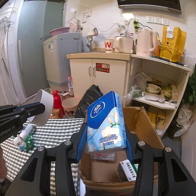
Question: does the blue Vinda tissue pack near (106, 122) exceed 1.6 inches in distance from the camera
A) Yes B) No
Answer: A

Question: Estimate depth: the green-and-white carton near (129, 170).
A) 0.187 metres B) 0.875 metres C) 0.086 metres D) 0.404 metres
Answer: A

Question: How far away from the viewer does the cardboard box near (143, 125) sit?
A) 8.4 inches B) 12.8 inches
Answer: B

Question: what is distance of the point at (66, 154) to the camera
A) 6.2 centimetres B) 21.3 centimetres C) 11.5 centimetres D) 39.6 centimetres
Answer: A

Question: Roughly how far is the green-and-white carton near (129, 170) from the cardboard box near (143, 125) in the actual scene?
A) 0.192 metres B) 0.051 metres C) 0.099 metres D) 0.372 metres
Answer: A

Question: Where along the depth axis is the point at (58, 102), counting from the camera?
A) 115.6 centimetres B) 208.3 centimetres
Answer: A

